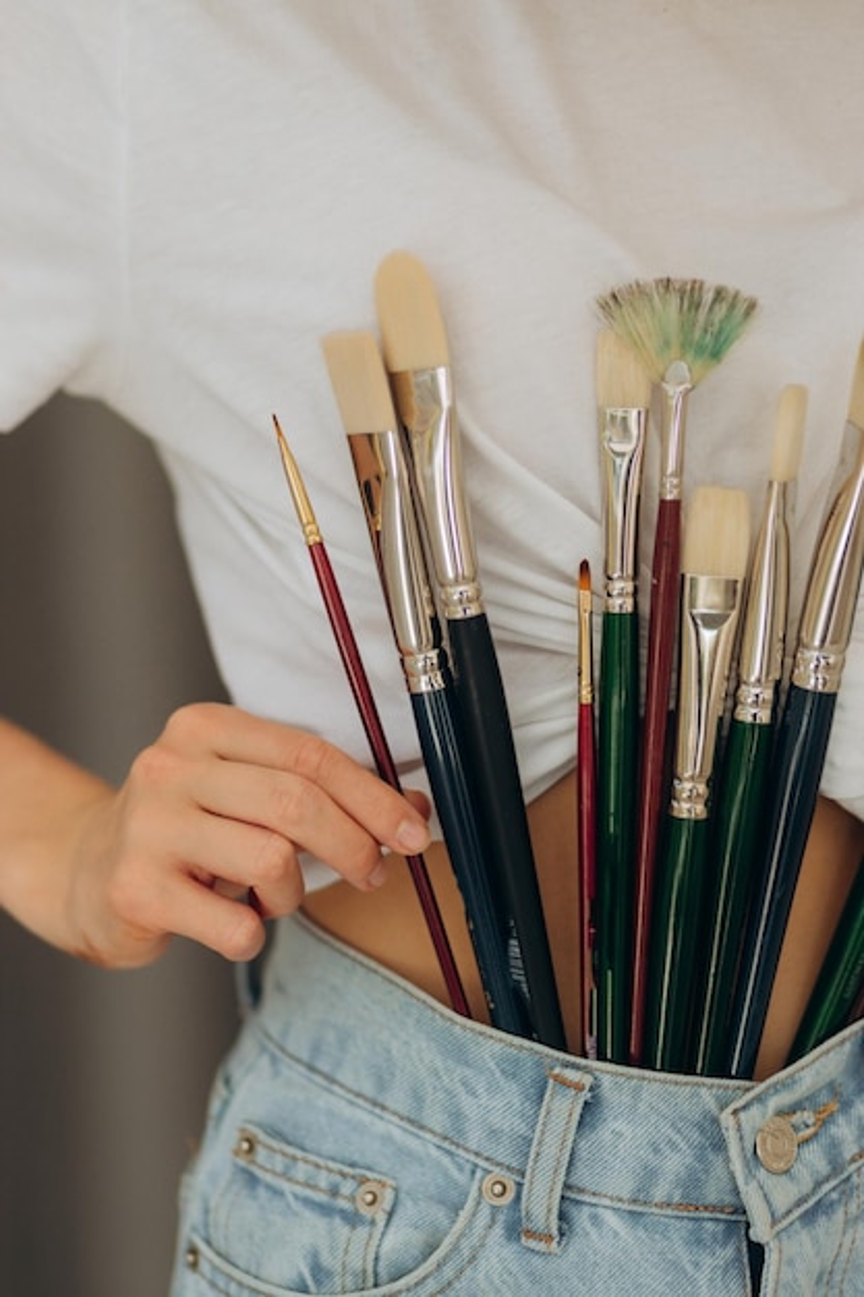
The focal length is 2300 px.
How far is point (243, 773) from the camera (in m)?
0.803
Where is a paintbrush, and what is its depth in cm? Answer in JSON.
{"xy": [463, 608], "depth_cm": 77.8}
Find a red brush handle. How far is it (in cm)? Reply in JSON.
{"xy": [655, 744], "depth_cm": 77.9}
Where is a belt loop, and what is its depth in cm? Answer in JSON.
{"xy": [552, 1157], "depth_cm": 77.5}
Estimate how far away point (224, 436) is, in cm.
85.0
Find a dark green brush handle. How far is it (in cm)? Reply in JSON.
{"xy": [614, 833], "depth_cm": 78.4}
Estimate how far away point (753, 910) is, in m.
0.780
